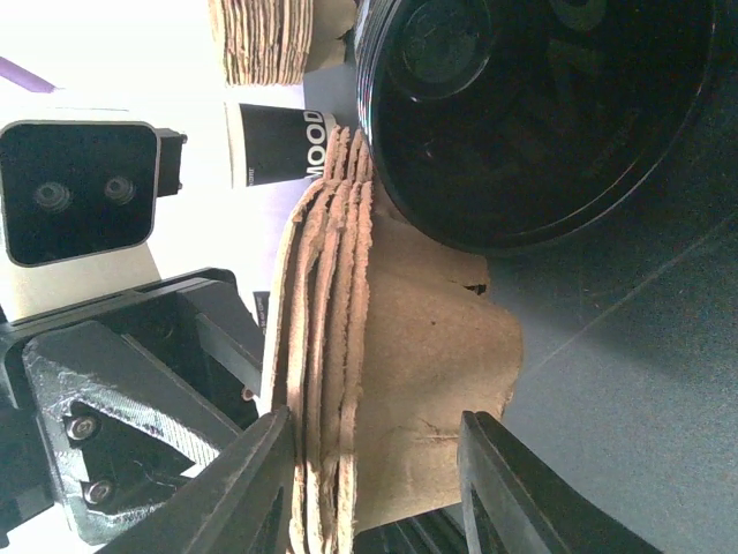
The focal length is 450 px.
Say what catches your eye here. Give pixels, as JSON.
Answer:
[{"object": "round black lid", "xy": [542, 115]}]

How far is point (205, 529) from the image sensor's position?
0.053m

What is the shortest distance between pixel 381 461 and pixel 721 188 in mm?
113

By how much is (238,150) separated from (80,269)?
0.289 meters

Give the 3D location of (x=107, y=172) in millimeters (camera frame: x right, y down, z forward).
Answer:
(-72, -30, 125)

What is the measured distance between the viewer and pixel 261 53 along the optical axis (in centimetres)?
34.9

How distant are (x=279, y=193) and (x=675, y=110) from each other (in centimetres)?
56.4

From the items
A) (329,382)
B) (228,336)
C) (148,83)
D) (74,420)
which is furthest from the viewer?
(148,83)

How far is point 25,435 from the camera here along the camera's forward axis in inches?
4.97

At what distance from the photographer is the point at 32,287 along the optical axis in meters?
0.137

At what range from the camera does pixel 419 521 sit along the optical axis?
34.0cm

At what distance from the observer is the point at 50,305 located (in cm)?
14.1

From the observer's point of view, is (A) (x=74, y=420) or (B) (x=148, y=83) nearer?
(A) (x=74, y=420)

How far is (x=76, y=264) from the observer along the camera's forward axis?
14.5cm

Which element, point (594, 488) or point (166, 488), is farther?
point (594, 488)

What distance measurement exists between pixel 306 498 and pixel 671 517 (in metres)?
0.122

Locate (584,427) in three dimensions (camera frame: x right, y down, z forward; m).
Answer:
(0.085, 0.058, 0.174)

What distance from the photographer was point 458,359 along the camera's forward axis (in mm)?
108
